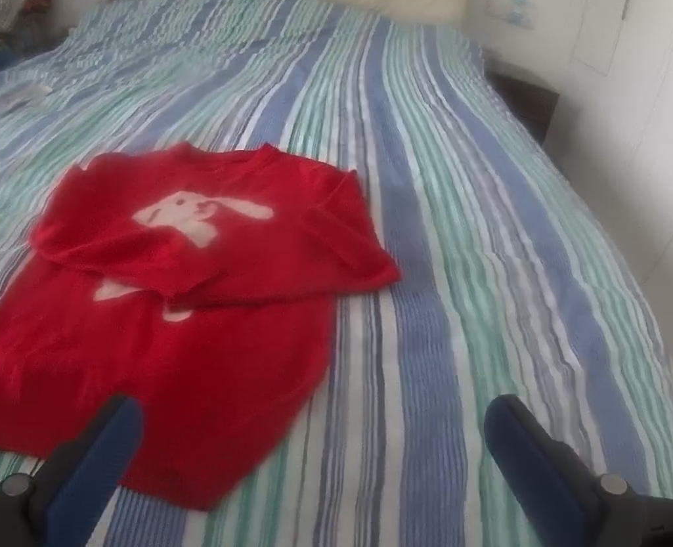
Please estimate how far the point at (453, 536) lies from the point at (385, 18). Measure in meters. Close to 1.694 meters.
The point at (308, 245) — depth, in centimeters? 42.6 centimeters from the camera.
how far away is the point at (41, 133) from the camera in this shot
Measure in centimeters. Estimated at 60.2 centimeters.
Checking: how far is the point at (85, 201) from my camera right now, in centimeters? Somewhere near 43.2 centimeters.
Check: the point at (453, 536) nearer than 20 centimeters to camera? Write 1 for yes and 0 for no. 0
